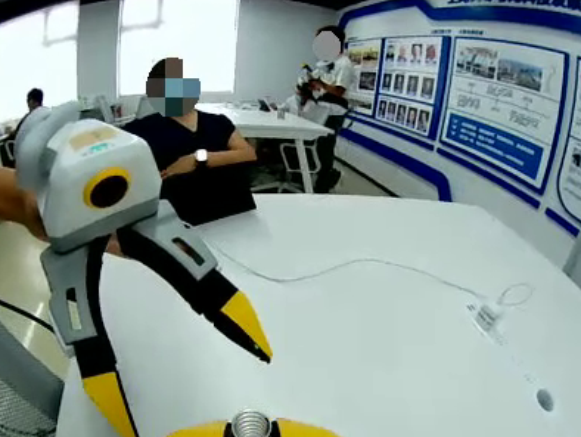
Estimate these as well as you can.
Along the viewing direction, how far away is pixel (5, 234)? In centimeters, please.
around 188.6 cm
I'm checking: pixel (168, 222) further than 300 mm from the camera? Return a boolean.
false
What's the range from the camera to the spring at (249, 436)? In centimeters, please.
around 10.1 cm
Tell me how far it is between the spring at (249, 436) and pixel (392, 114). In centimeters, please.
around 365.1 cm
